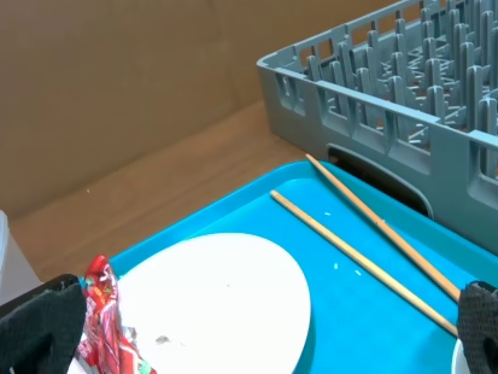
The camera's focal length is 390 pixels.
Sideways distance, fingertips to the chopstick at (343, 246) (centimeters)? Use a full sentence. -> The off-center distance of the chopstick at (343, 246) from the gripper centerline is 6.0cm right.
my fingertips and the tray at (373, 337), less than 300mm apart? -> yes
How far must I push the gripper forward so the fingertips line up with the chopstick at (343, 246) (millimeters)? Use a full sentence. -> The forward offset of the chopstick at (343, 246) from the gripper's fingertips along the approach axis is 196mm.
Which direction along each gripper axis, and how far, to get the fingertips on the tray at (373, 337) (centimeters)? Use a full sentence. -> The TCP reaches the tray at (373, 337) after a tool-frame translation of 6.8cm right, 15.1cm down and 11.2cm forward.
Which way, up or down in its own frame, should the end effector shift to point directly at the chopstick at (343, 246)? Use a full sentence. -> For pointing at the chopstick at (343, 246), the required vertical shift in gripper coordinates is down.
